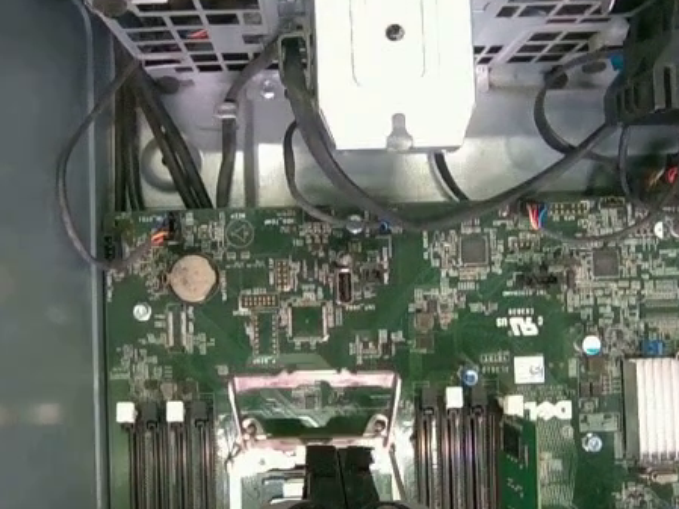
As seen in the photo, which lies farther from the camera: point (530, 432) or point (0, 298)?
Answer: Point (530, 432)
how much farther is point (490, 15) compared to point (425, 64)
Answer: Around 3.4 centimeters
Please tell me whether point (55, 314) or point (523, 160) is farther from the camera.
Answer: Point (523, 160)
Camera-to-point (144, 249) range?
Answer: Around 24.0 centimeters
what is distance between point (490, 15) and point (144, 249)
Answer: Around 16.0 centimeters
